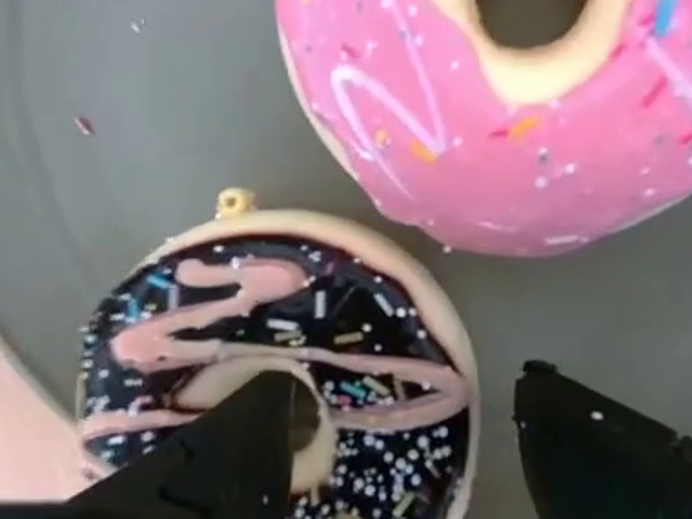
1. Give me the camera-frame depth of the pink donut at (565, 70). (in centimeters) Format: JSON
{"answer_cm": 8.2}
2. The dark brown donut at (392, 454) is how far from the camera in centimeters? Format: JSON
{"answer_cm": 9.9}
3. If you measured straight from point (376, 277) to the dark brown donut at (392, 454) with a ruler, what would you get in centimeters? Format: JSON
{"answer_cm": 3.0}
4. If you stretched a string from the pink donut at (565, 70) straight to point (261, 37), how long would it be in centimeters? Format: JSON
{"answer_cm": 6.4}
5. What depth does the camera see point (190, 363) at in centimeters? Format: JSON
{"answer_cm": 10.4}
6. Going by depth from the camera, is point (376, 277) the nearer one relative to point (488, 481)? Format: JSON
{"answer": true}
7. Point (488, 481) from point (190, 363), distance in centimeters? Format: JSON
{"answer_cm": 7.6}
